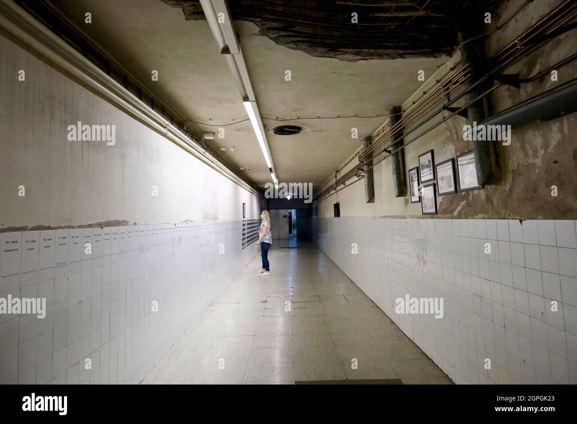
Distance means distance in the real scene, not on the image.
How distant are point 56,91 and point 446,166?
9.97 ft

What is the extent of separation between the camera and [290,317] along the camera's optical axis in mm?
3629

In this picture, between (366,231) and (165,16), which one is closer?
(165,16)

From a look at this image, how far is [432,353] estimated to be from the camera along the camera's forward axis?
8.20 ft

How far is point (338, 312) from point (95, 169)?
3517 millimetres

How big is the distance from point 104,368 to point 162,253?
112 centimetres

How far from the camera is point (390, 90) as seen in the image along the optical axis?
2.78 metres

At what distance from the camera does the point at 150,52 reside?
2047 mm

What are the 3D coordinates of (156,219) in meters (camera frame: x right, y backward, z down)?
(-1.40, -2.59, 0.08)

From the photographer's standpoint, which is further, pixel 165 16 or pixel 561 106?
pixel 165 16

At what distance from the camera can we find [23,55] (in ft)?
4.36

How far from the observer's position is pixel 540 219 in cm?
145

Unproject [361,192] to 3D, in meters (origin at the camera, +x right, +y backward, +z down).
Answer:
(1.50, -4.97, -0.39)

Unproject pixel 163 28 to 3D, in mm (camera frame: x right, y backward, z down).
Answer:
(-926, -1806, -1360)

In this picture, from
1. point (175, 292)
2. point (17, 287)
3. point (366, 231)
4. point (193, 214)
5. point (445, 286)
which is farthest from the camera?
point (366, 231)

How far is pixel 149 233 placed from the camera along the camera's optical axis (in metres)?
2.43

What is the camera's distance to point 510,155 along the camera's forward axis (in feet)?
5.48

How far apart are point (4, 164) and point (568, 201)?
291 centimetres

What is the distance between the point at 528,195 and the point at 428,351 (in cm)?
187

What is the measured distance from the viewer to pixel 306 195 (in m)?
13.9

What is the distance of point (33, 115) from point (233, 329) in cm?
294

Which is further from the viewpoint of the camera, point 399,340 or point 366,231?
point 366,231

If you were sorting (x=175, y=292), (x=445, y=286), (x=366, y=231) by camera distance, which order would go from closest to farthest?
(x=445, y=286) → (x=175, y=292) → (x=366, y=231)
